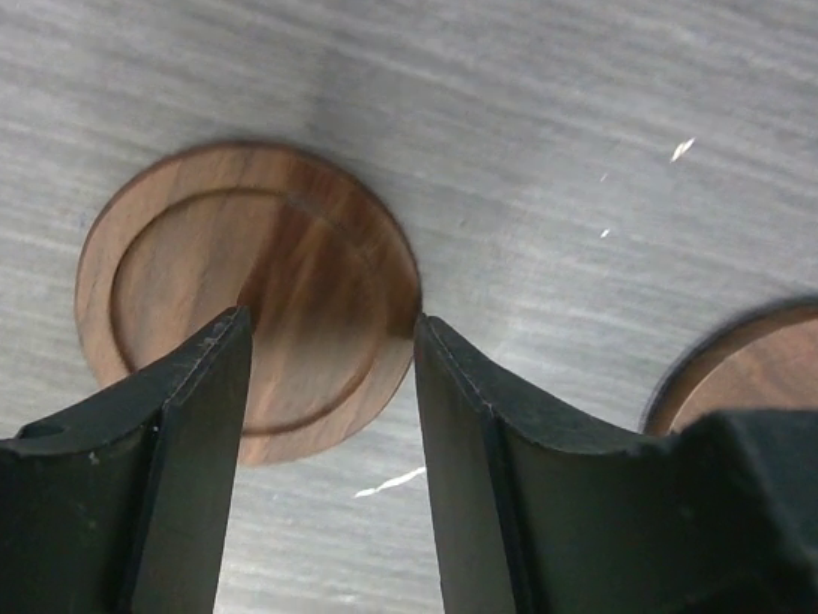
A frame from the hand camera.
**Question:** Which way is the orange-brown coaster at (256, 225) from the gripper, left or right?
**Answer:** Left.

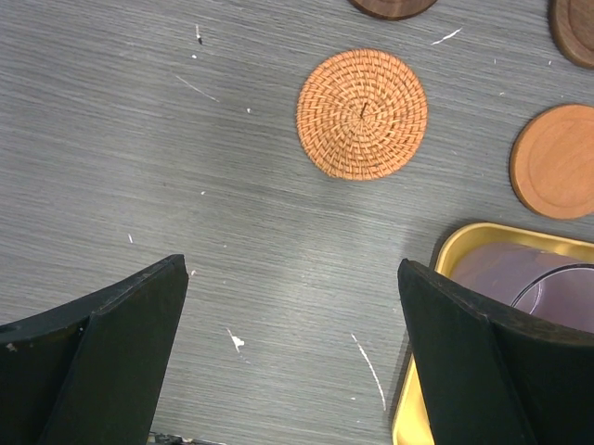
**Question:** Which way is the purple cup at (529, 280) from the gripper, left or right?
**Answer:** Right.

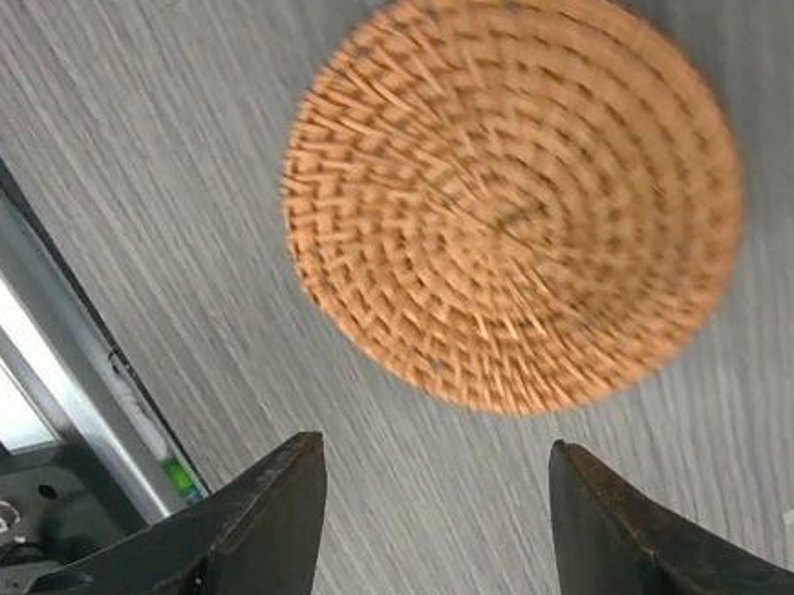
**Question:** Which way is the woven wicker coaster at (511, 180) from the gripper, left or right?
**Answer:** Right.

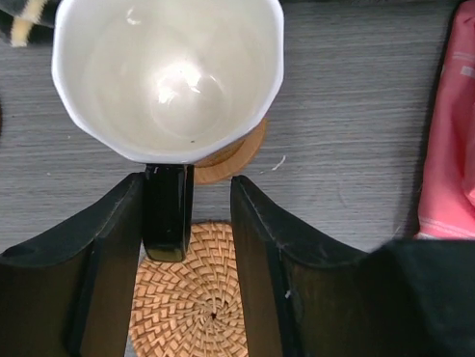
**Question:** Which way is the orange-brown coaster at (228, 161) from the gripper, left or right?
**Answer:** Right.

